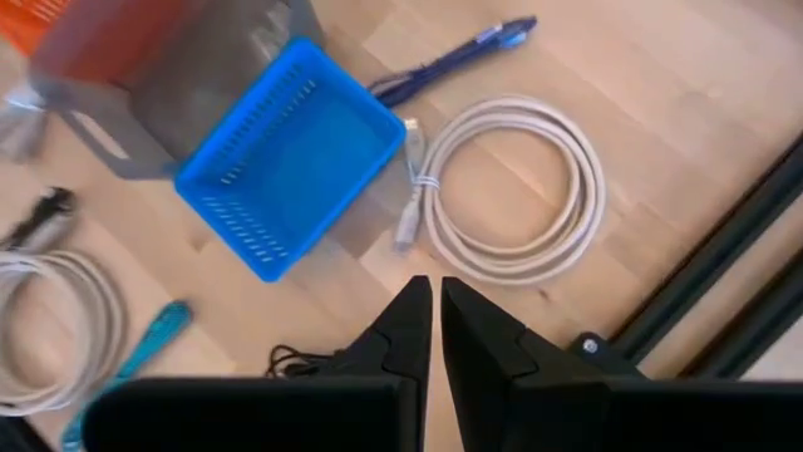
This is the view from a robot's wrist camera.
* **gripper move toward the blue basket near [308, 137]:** 9.1 centimeters to the left, then 0.2 centimeters up, then 26.3 centimeters forward.
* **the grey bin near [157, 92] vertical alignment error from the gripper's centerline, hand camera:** 3.8 centimeters up.
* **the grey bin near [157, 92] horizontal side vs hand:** Left.
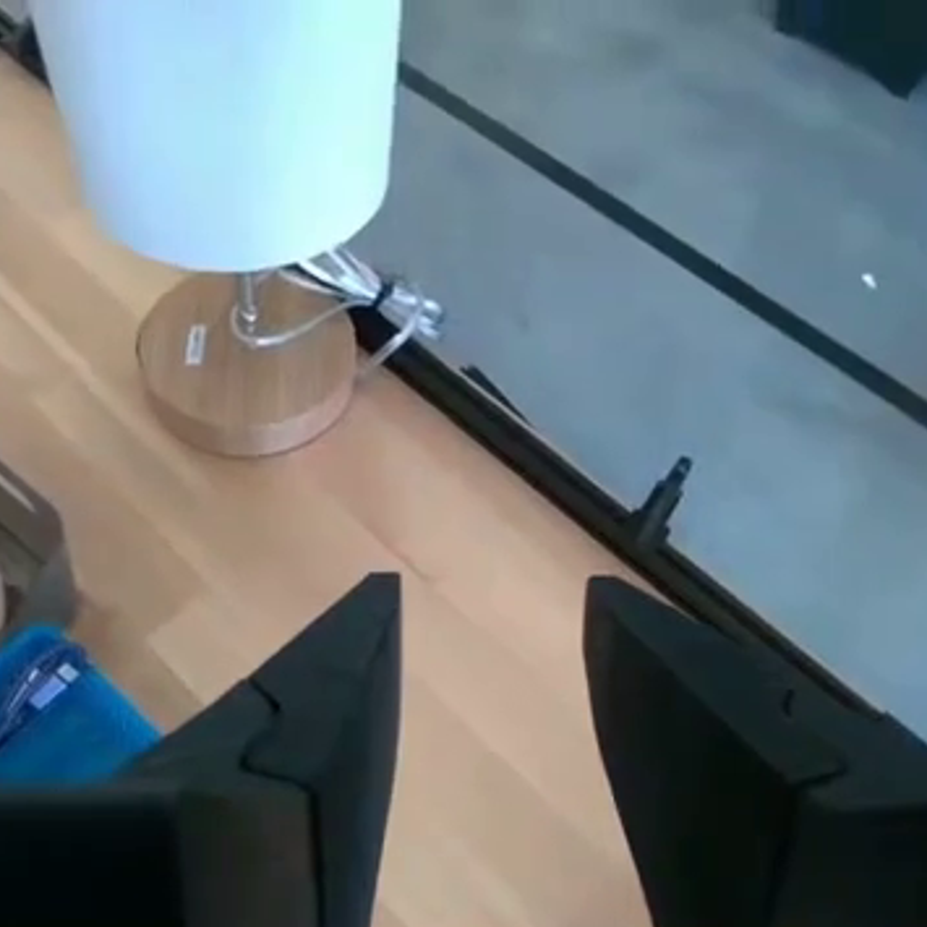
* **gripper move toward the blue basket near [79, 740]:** 17.2 centimeters to the left, then 20.4 centimeters down, then 23.0 centimeters forward.
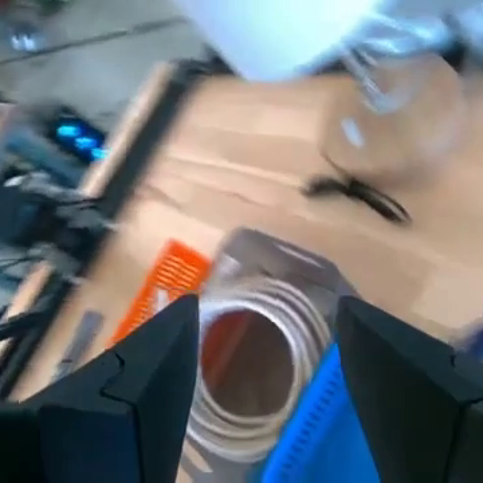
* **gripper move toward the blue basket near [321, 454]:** 6.0 centimeters to the right, then 22.2 centimeters down, then 16.4 centimeters forward.
